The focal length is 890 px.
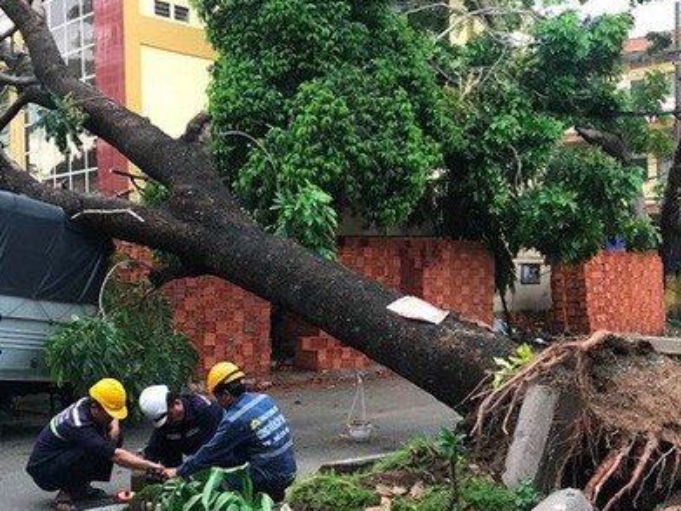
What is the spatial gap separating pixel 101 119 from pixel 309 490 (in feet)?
22.3

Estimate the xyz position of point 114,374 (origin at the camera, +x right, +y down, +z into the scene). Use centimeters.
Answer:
(-243, 127, 944)

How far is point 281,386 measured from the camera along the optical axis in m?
13.3

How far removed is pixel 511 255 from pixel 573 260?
5.76 feet

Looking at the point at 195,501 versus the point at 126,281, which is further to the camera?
the point at 126,281

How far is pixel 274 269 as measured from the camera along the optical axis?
8.80 meters

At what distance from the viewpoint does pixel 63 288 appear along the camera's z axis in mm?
10309

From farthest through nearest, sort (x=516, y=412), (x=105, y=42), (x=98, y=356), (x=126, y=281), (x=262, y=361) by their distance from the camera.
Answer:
(x=105, y=42) > (x=262, y=361) > (x=126, y=281) > (x=98, y=356) > (x=516, y=412)

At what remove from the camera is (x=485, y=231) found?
1604 cm

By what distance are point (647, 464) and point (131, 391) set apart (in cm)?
578

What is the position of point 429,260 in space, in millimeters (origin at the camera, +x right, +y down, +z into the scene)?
(1560, 98, 15623)

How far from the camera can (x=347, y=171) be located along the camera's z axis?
39.6 ft

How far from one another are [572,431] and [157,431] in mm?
2998

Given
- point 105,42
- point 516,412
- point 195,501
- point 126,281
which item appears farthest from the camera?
point 105,42

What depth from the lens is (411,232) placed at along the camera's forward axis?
16100 millimetres

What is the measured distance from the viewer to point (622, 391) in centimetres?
617

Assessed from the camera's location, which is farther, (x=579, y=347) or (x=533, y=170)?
(x=533, y=170)

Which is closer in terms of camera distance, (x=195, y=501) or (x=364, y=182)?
(x=195, y=501)

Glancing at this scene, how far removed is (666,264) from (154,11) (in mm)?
13285

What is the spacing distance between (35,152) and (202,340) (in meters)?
7.92

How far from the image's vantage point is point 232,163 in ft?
42.5

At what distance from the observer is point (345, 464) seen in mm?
6451

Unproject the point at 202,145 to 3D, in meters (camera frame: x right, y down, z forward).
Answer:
(-1.59, -1.27, 10.34)
